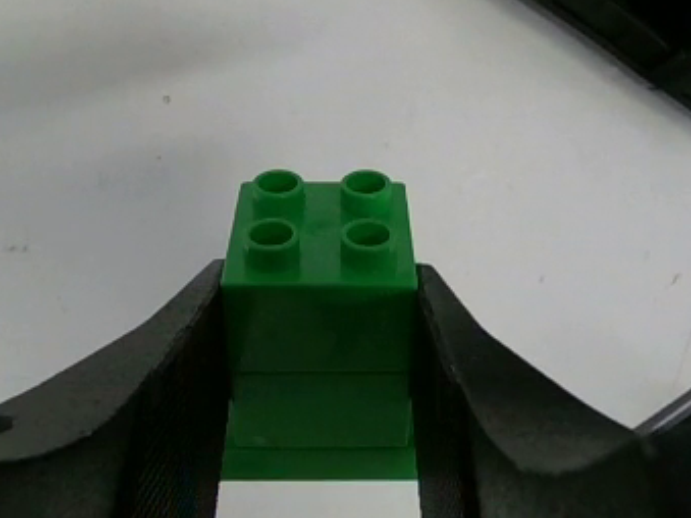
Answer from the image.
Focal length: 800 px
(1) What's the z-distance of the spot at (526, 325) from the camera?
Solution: ~45.9 cm.
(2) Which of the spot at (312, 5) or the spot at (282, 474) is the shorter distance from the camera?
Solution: The spot at (282, 474).
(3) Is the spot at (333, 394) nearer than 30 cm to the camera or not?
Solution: Yes.
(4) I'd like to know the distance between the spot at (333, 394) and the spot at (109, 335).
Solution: ~19.5 cm.
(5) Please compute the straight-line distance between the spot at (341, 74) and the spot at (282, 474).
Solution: ~23.3 cm.
